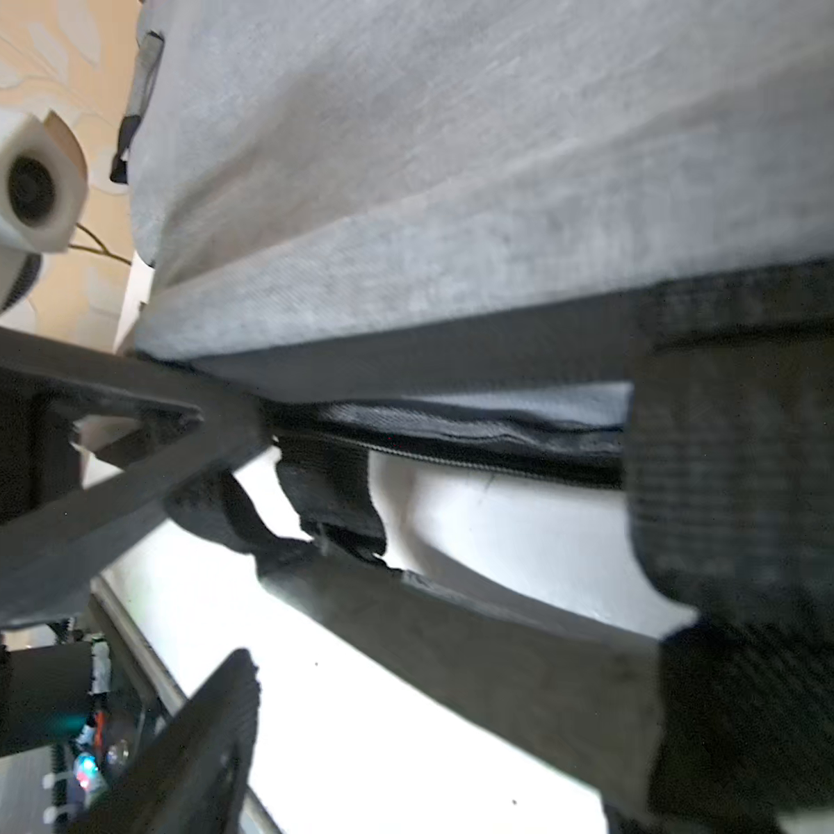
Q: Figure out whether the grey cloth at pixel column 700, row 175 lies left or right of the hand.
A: Right.
